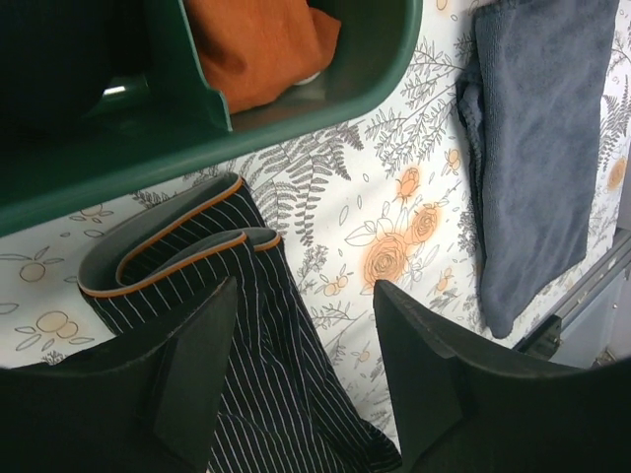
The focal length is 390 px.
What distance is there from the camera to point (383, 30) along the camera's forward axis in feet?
0.372

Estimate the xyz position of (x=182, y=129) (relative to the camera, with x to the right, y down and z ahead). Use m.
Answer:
(-0.034, -0.030, 0.104)

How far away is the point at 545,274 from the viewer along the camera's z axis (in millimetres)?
395

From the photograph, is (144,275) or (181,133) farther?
(144,275)

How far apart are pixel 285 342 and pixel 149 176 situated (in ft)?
0.509

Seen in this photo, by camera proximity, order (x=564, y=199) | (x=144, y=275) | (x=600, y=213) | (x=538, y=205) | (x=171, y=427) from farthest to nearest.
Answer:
(x=600, y=213) → (x=564, y=199) → (x=538, y=205) → (x=144, y=275) → (x=171, y=427)

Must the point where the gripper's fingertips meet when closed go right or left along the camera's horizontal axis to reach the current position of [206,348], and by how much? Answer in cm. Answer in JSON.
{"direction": "left", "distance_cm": 2.7}

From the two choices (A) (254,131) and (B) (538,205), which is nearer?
(A) (254,131)

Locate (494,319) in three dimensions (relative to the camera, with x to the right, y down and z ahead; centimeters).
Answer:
(17.7, 7.5, 36.4)

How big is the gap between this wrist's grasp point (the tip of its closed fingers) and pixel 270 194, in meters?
0.069

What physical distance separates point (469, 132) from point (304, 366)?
18.7cm

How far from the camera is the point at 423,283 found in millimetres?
303

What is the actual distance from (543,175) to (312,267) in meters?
0.231

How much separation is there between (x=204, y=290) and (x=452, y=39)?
0.214 m

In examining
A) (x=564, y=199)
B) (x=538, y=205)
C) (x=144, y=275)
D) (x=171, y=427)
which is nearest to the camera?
(x=171, y=427)

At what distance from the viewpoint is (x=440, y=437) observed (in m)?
0.074

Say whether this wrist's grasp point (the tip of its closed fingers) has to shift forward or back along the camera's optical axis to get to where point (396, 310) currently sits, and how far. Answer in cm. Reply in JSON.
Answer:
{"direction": "back", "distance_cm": 4.0}

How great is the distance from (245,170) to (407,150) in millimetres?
112

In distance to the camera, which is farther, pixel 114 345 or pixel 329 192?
pixel 329 192

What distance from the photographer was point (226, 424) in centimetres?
20.7

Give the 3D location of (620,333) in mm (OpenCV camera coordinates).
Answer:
(533, 159, 651)

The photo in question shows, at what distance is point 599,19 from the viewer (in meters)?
0.283

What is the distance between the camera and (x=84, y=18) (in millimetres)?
99

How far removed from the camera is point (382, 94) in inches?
4.36

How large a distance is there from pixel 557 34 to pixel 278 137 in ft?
0.901

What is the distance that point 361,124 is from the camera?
21.8cm

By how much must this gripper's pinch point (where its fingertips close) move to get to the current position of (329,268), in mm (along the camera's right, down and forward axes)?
(15, 0, 92)
